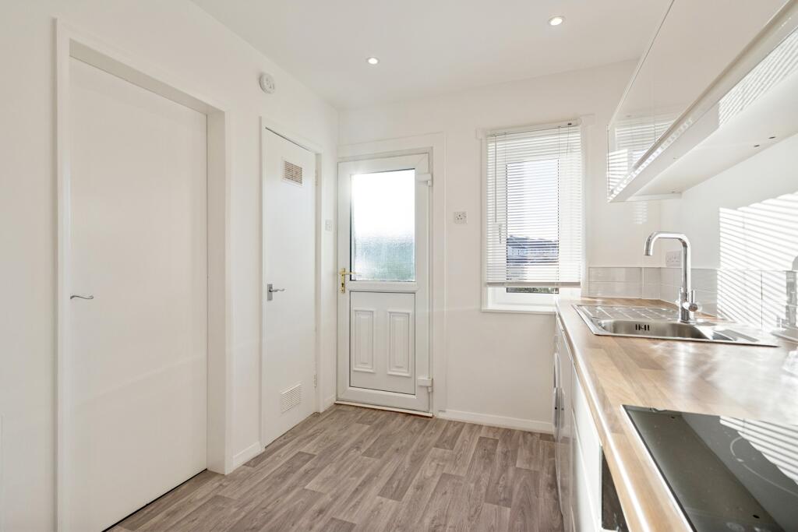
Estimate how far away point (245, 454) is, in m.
2.067
